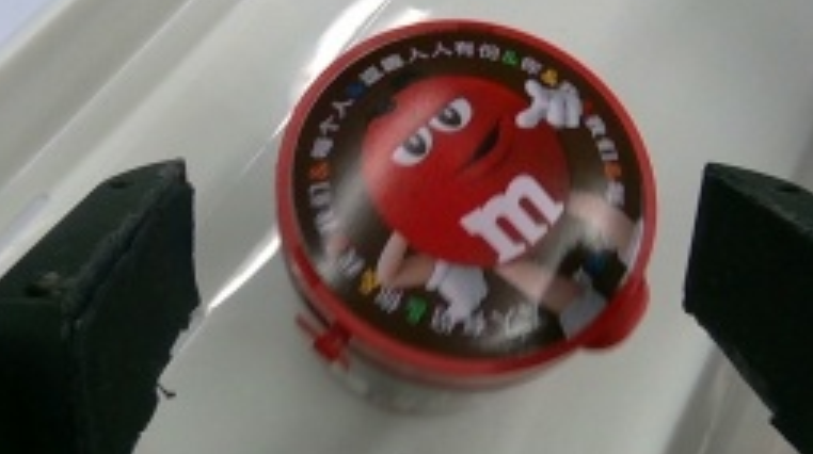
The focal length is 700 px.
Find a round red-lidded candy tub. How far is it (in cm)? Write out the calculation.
Pixel: (468, 215)
Edge pixels: (285, 252), (648, 161)
Size in the image = √((648 − 285)² + (252 − 161)²) = 374 px
Physical size ≈ 6.5 cm
Depth = focal length × physical size / size in the image = 700 × 6.5 / 374 = 12.2 cm
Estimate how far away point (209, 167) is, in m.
0.20
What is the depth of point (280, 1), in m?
0.23
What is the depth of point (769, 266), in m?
0.08
